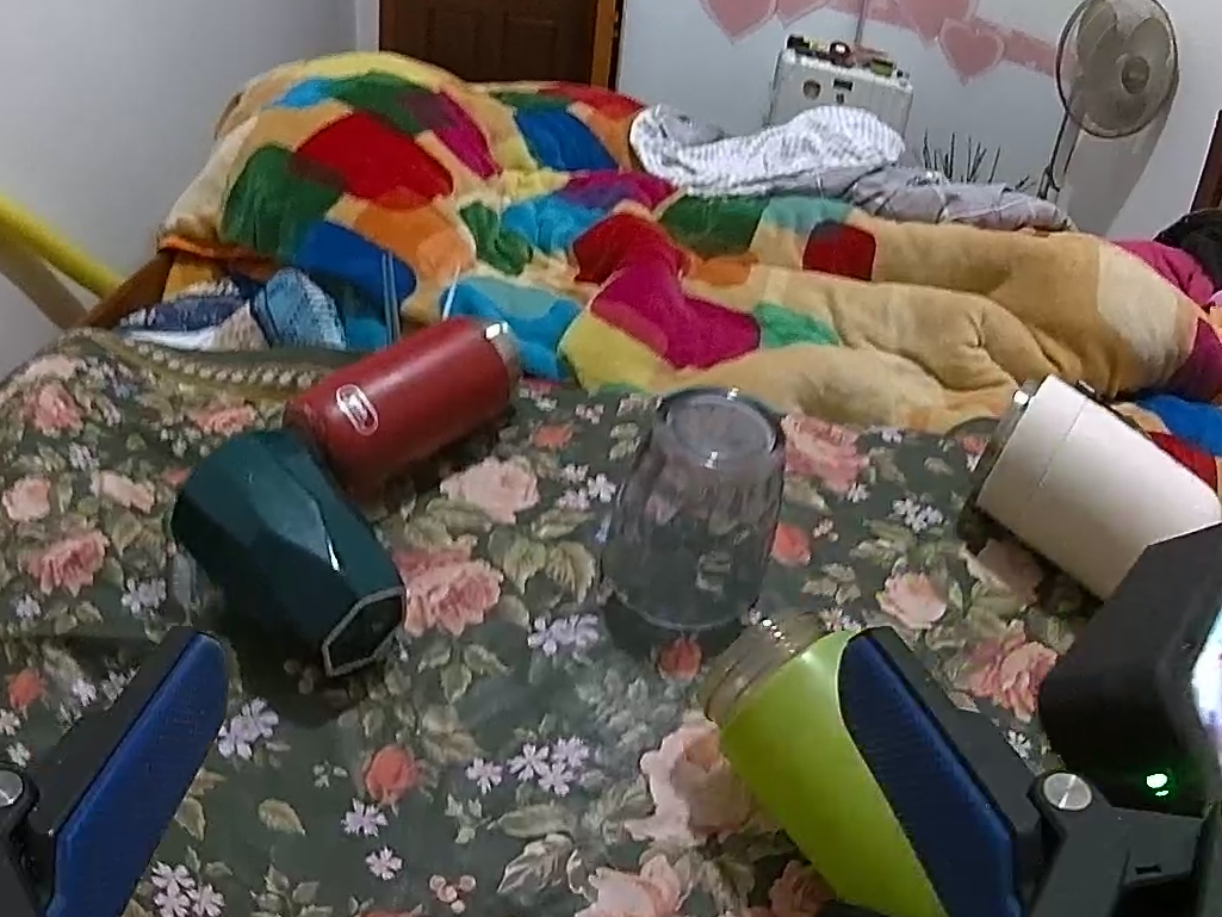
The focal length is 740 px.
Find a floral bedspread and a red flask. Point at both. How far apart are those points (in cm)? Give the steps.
Floral bedspread: pixel (411, 804), depth ~ 23.8 cm
Red flask: pixel (405, 398), depth ~ 34.4 cm
Gap across the image ~ 15.1 cm
Depth gap = 34.4 - 23.8 = 10.6 cm
Distance = sqrt(gap across the image**2 + depth gap**2) = sqrt(15.1**2 + 10.6**2) = 18.4 cm
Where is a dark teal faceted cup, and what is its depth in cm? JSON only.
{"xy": [286, 546], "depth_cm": 25.5}
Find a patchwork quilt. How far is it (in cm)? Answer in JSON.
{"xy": [651, 254], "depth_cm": 69.5}
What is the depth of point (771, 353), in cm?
60.3
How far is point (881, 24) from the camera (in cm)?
174.8
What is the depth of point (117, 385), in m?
0.54
